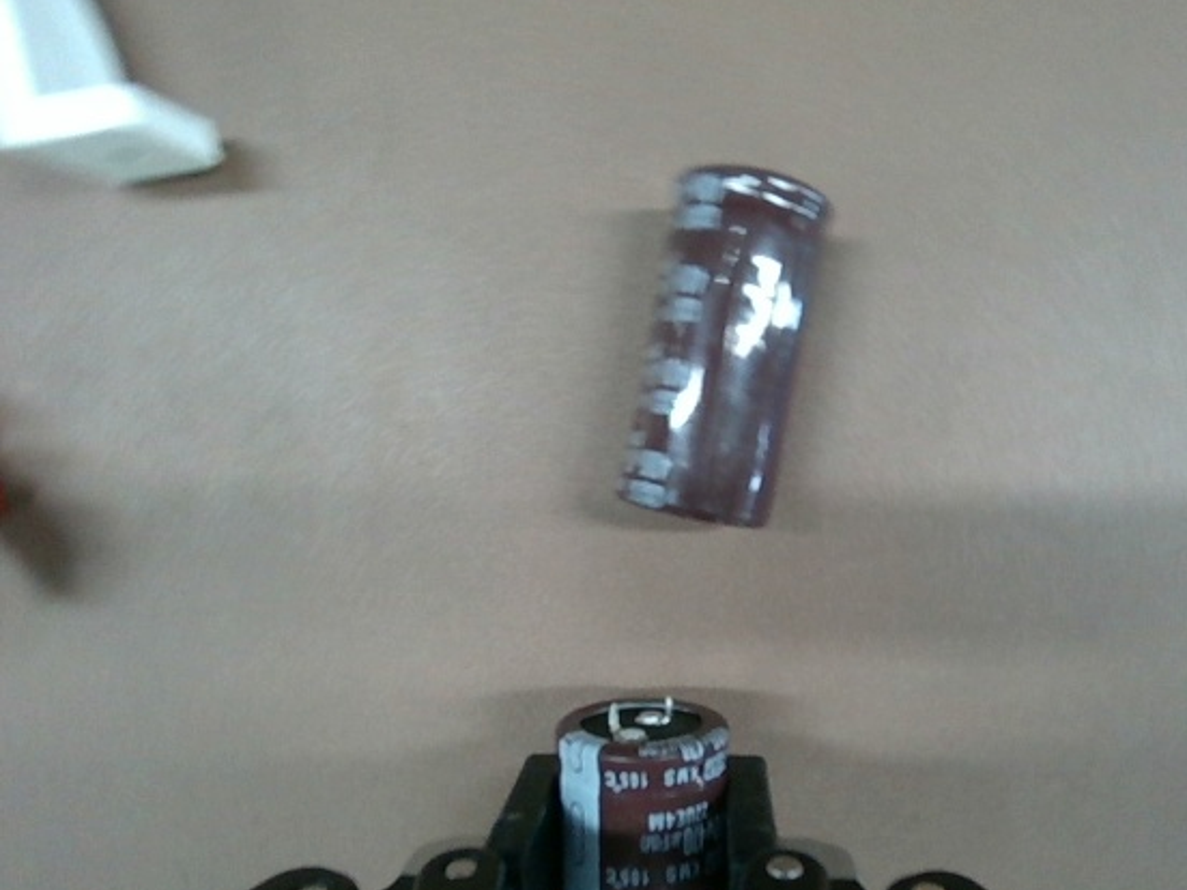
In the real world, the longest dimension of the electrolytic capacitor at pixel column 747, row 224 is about 6 cm.
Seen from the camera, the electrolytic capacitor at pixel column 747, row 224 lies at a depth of 14 cm.
